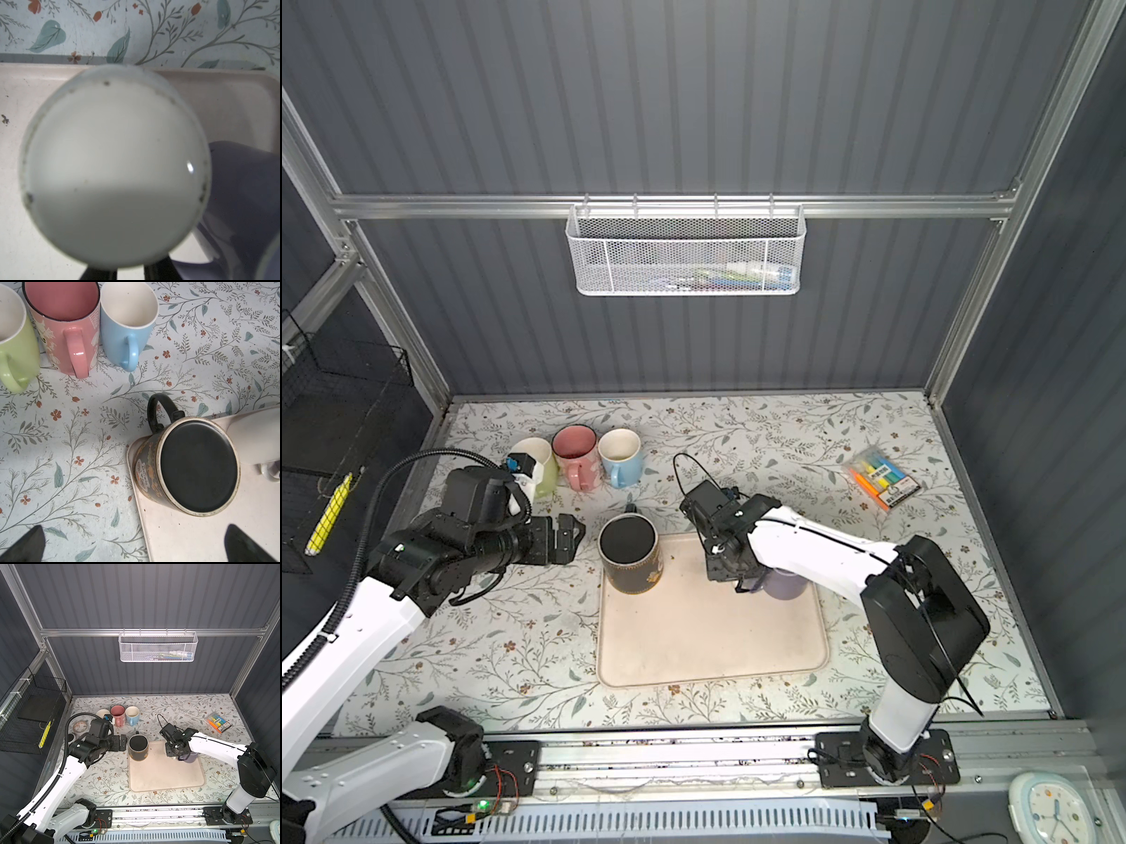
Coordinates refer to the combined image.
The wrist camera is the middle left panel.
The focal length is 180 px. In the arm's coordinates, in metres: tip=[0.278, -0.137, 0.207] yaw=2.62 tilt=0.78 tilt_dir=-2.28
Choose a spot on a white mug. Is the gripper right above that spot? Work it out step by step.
White mug: pixel (268, 437)
Where the gripper would land: (109, 506)
Offset right in the picture: about 0.236 m
Offset up in the picture: about 0.094 m
Picture right, in the arm's axes = (cos(yaw), sin(yaw)) = (cos(2.62), sin(2.62)) = (-0.867, 0.498)
Picture up, in the arm's axes = (-sin(yaw), cos(yaw)) = (-0.498, -0.867)
Move = offset right * picture right + offset up * picture up = 0.236 * (-0.867, 0.498) + 0.094 * (-0.498, -0.867) = (-0.251, 0.036) m
New position = tip + move = (0.278, -0.137) + (-0.251, 0.036) = (0.027, -0.101) m
Length of the move = sqrt((-0.251)^2 + 0.036^2) = 0.254 m
Lined up (within 0.02 m)? 0.254 >= 0.02, so no
